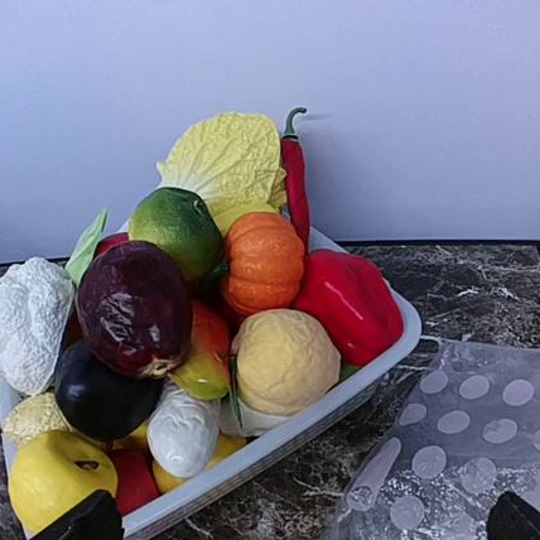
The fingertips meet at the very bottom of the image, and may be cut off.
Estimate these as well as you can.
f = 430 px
<question>Check whether the cauliflower near (25,308) sits less than 7 inches away from the jaw tips.</question>
<answer>No</answer>
<question>Should the TCP slide left or right to align with the aubergine near (101,403)?</question>
<answer>Left</answer>
<question>Please report the distance between the lens and the aubergine near (101,403).</question>
<answer>9.8 inches</answer>
